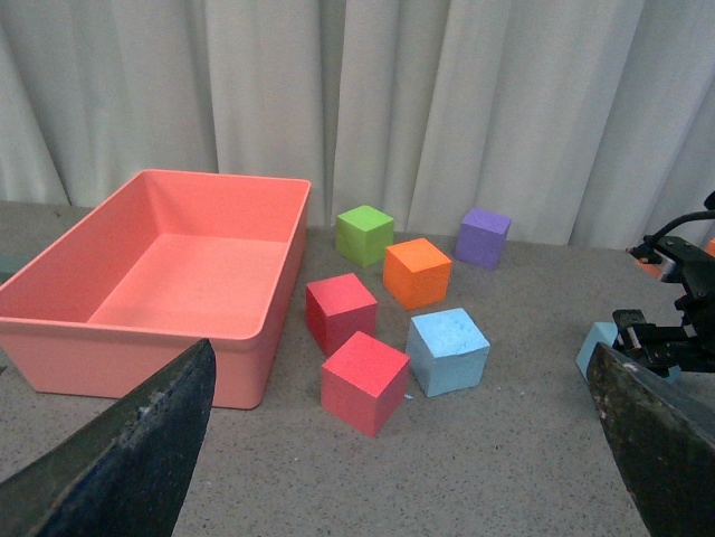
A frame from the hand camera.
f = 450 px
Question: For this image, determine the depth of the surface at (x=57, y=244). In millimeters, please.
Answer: Approximately 454 millimeters.

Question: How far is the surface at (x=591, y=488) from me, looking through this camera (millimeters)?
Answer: Roughly 378 millimeters.

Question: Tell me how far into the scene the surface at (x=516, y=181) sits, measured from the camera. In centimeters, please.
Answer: Maybe 68.1 centimeters.

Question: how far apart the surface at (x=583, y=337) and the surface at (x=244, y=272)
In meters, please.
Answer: About 0.444 meters.

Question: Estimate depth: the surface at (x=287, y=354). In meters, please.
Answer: Looks like 0.489 meters.

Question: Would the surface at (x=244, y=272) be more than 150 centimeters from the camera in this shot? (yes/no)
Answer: no

